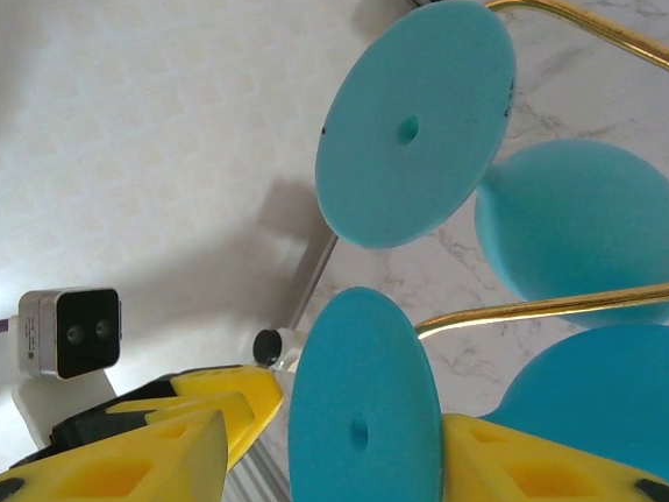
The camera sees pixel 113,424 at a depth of 0.181 m.
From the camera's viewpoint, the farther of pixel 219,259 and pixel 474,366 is pixel 219,259.
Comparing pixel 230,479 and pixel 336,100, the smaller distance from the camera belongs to pixel 336,100.
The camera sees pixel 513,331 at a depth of 0.445 m.
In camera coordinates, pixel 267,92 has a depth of 0.615 m.
